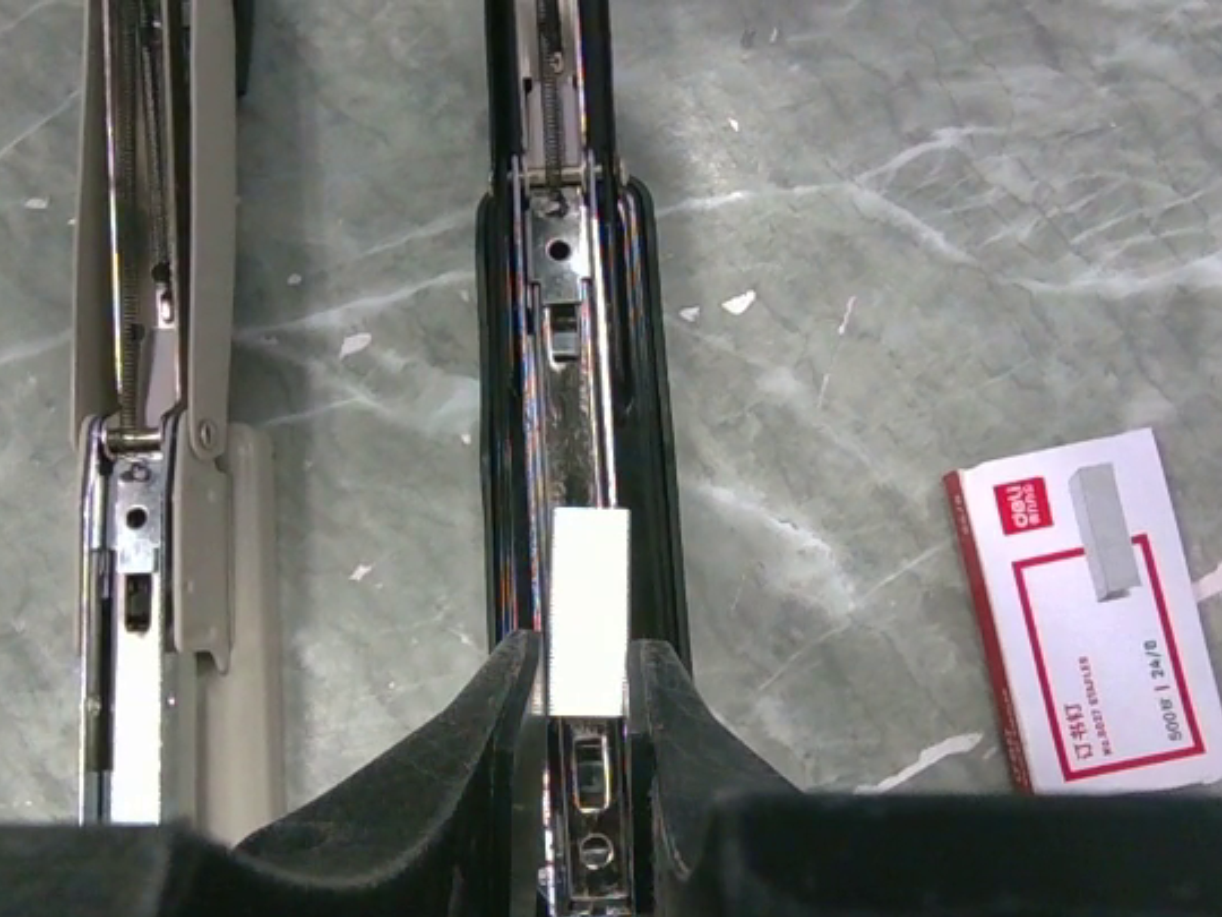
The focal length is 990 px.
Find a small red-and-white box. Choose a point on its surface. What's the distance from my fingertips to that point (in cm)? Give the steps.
Where the fingertips would meet: at (593, 662), depth ≈ 14.9 cm
Small red-and-white box: at (1062, 510), depth ≈ 18.9 cm
Ahead = object depth - fingertip depth = 18.9 - 14.9 = 4.0 cm
Right of the fingertips ≈ 8.9 cm
Down from the fingertips ≈ -2.4 cm
Straight-line distance = √(ahead² + right² + down²) = √(4.0² + 8.9² + (-2.4)²) = 10.0 cm
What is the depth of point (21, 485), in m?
0.211
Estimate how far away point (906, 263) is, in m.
0.206
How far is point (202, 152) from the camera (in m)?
0.194
